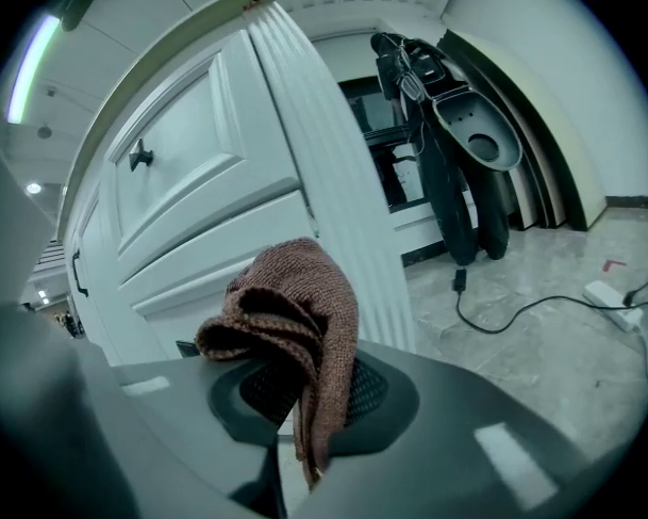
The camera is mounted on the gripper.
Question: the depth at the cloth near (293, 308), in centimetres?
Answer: Approximately 7.3 centimetres

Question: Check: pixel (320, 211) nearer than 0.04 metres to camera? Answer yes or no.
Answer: No

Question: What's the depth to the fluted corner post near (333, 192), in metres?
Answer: Approximately 0.100 metres

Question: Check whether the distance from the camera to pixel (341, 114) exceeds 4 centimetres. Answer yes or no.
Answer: Yes

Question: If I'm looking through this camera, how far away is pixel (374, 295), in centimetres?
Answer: Approximately 11.3 centimetres

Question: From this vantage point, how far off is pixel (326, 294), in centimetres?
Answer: Approximately 7.7 centimetres

